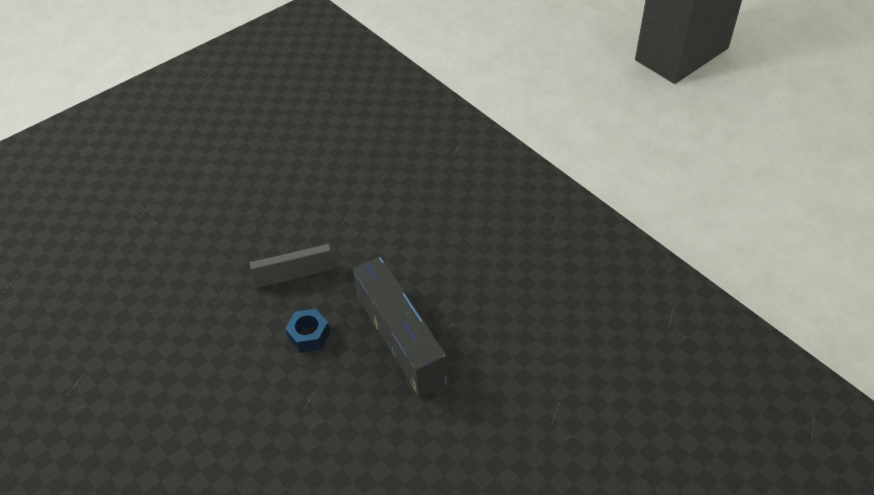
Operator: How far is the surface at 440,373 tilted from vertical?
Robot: 0°.
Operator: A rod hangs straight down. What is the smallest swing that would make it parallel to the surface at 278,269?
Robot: 0°.
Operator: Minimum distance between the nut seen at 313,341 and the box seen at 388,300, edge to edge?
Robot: 4.5cm.
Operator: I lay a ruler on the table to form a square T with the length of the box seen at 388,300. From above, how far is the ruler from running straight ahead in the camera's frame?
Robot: 61°.
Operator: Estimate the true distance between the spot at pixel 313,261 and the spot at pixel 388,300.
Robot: 11.9cm.
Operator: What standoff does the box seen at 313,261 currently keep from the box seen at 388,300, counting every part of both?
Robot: 4.8cm.
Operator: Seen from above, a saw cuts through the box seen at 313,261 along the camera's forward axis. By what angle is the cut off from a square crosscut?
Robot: 16°.
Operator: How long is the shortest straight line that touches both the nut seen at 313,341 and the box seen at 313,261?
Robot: 5.9cm.
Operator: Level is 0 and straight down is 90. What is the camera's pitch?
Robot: 50°.
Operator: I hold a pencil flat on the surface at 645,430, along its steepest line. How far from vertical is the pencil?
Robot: 90°.
